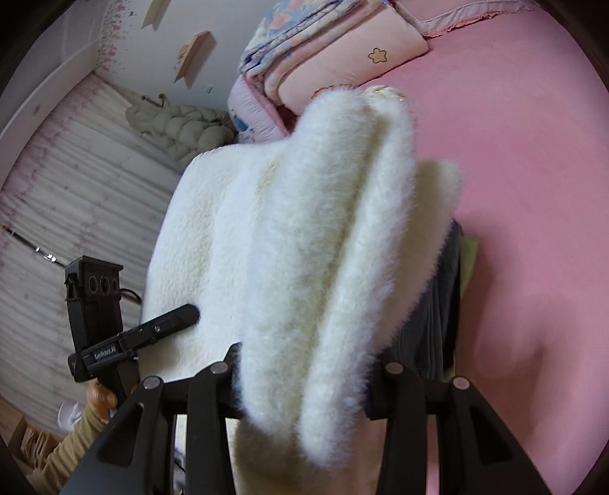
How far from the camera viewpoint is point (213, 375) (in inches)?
3.07

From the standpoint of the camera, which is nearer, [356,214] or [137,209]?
[356,214]

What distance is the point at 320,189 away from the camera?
0.073m

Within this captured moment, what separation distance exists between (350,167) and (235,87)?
1.048 m

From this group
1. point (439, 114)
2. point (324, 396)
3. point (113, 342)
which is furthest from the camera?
point (439, 114)

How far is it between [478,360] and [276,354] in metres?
0.256

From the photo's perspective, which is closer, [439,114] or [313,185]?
[313,185]

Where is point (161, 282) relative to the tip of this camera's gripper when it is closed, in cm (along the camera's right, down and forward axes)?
(-14.1, -1.6, 6.6)

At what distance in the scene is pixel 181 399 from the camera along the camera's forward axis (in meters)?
0.067

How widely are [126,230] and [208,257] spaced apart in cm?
164.0

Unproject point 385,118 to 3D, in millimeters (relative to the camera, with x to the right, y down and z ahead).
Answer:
(32, -58, 77)

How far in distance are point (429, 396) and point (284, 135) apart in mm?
1056

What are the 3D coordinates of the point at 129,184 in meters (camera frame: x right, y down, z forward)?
(-1.316, -0.576, 1.301)

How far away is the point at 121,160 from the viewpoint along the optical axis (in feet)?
4.041

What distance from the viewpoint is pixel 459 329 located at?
0.228 m

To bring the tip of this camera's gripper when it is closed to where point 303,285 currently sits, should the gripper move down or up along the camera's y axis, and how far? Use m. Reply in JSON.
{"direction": "up", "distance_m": 0.029}

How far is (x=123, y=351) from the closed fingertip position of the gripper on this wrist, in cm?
15.7

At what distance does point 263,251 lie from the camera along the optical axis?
0.080m

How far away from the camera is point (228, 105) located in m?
0.880

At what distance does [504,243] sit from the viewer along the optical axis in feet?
0.710

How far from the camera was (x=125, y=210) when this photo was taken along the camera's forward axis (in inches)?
50.45

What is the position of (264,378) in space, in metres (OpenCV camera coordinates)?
(-0.014, 0.041, 0.072)

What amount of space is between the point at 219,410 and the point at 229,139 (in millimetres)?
1783

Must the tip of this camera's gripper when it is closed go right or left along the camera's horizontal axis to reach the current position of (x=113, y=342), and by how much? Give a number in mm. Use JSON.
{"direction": "left", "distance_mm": 161}

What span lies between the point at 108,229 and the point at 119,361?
1.647 metres

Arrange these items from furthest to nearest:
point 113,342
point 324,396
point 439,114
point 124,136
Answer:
1. point 124,136
2. point 439,114
3. point 113,342
4. point 324,396

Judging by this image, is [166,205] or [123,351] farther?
[166,205]
